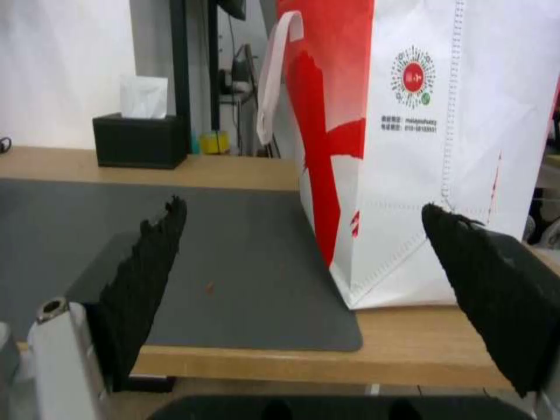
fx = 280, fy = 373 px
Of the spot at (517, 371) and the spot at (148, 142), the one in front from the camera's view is the spot at (517, 371).
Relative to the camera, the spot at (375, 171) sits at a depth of 11.6 inches.
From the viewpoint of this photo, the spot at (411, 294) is 12.8 inches away.
